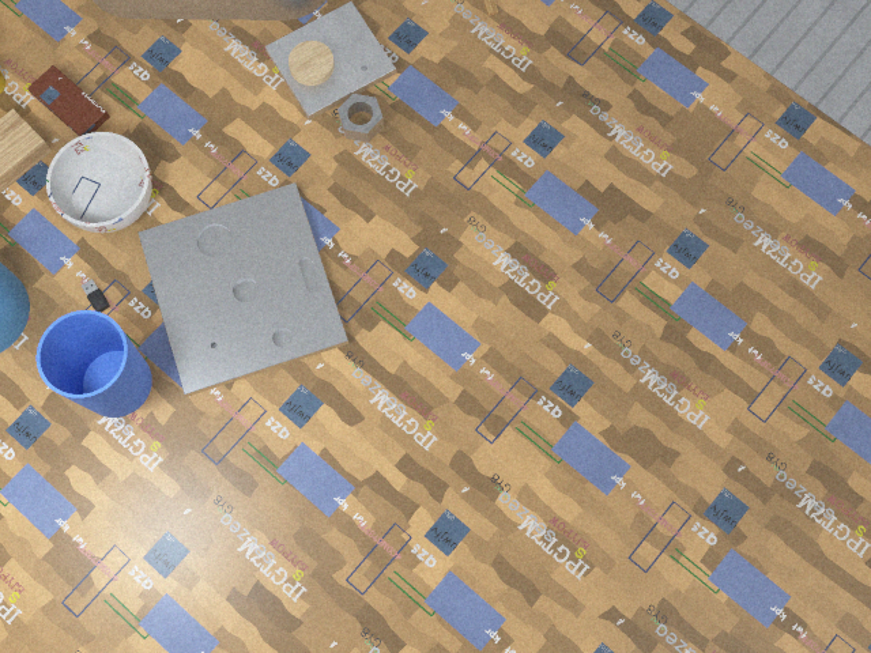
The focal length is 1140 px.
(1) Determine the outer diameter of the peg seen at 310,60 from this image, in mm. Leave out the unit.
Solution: 44
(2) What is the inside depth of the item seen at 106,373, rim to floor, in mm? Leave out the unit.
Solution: 100
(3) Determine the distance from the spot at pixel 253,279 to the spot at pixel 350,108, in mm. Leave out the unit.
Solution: 191
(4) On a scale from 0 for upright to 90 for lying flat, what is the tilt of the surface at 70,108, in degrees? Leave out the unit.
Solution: 90
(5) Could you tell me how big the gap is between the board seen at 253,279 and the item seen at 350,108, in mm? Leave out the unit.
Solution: 68
